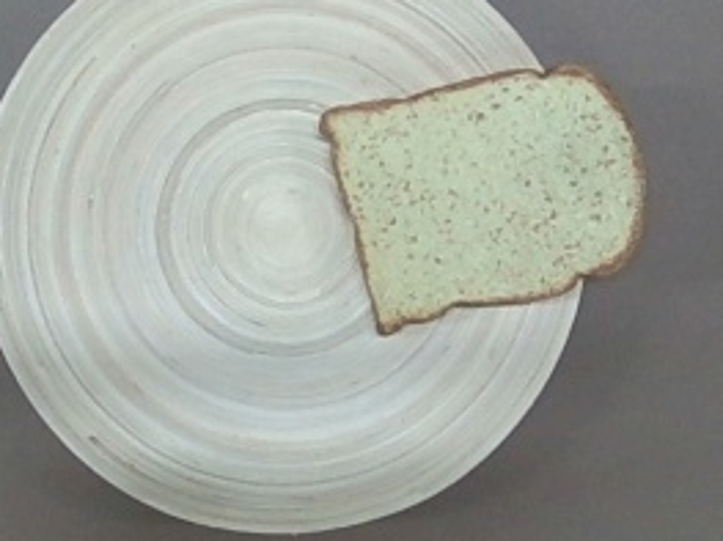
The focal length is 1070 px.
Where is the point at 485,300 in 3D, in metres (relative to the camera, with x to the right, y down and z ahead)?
(0.059, 0.014, 0.522)

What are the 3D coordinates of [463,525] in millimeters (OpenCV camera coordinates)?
(54, 137, 582)

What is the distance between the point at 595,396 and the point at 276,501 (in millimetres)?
177

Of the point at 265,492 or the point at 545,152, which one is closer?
the point at 545,152

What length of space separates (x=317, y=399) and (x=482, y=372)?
0.085 metres

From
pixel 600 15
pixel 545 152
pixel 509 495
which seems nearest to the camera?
pixel 545 152

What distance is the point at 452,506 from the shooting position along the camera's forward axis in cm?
58.1

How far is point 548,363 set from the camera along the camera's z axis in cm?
53.3

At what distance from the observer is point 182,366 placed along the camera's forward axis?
54.8 cm

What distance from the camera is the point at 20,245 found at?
520 millimetres

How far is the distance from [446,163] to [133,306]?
174 millimetres

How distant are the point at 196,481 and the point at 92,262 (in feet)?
0.407

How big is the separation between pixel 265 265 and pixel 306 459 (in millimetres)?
102

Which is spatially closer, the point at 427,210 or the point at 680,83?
the point at 427,210

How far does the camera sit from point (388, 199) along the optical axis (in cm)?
52.0

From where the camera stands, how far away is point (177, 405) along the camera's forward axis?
0.547m

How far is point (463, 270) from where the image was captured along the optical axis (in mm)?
519

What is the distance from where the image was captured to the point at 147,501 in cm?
54.4

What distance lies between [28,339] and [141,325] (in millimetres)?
56

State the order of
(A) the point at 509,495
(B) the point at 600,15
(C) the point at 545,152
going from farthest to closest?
(A) the point at 509,495
(B) the point at 600,15
(C) the point at 545,152

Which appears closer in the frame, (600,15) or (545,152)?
(545,152)

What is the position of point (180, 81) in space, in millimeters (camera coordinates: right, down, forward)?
(-90, -94, 520)

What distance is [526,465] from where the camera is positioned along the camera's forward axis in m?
0.579
